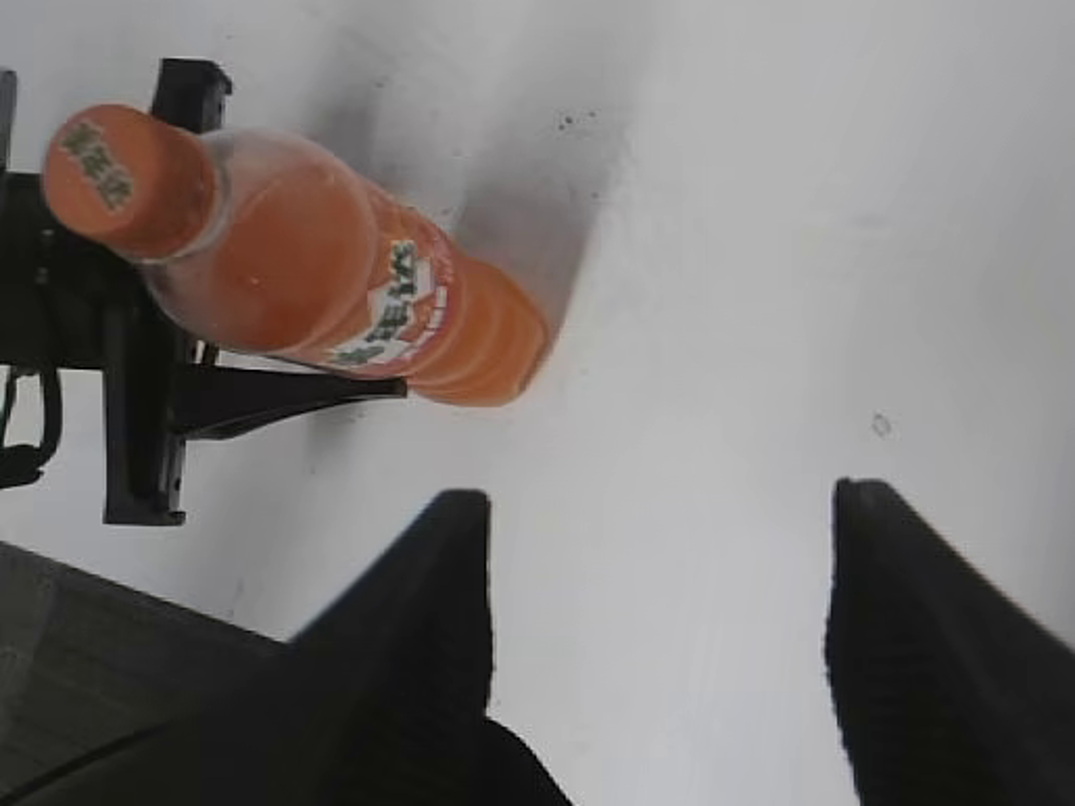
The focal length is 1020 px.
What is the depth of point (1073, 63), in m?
0.42
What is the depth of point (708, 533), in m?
0.43
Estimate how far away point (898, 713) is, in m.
0.09
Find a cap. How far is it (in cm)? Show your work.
Pixel: (128, 180)
Endpoints: (103, 241), (156, 120)
Apparent size = sqrt((156 - 103)^2 + (241 - 120)^2) = 132 px
Actual size: about 2.9 cm
Depth = focal length * actual size / apparent size = 1020 * 2.9 / 132 = 22.4 cm
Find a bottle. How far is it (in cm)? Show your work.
Pixel: (266, 245)
Endpoints: (271, 353), (321, 148)
Apparent size = sqrt((321 - 271)^2 + (353 - 148)^2) = 211 px
Actual size: about 5.6 cm
Depth = focal length * actual size / apparent size = 1020 * 5.6 / 211 = 27.1 cm
